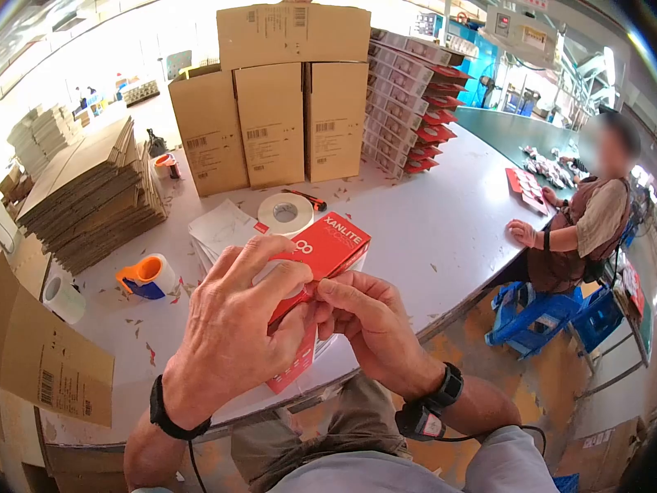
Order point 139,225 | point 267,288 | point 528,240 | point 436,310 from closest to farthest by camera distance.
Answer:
1. point 267,288
2. point 436,310
3. point 139,225
4. point 528,240

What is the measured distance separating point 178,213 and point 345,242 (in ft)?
2.330

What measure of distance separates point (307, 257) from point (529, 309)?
4.729 feet

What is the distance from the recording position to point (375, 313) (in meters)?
0.206

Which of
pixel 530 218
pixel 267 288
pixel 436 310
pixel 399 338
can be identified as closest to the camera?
pixel 267 288

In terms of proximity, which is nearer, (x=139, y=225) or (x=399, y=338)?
(x=399, y=338)

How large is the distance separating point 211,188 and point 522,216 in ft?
4.204

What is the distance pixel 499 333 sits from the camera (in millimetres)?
1181

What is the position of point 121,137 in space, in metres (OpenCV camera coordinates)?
(-0.659, -0.359, 0.549)

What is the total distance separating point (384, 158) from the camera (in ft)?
3.097

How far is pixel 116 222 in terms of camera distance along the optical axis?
56.0 cm

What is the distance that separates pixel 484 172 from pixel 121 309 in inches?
61.79

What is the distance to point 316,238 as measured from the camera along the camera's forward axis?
0.883 ft

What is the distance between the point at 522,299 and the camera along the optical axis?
1109 mm

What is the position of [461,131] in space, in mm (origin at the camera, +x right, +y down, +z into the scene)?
(903, -766, 1397)

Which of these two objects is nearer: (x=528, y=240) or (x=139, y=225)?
(x=139, y=225)

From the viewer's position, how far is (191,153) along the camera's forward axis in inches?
26.55

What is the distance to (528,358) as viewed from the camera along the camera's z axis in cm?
118.6

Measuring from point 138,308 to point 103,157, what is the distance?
1.366ft

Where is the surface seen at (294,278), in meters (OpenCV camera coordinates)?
(-0.026, 0.024, 0.190)

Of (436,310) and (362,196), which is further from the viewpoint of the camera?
(362,196)

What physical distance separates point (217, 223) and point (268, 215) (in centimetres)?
14.9

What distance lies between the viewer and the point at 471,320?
135.1 centimetres
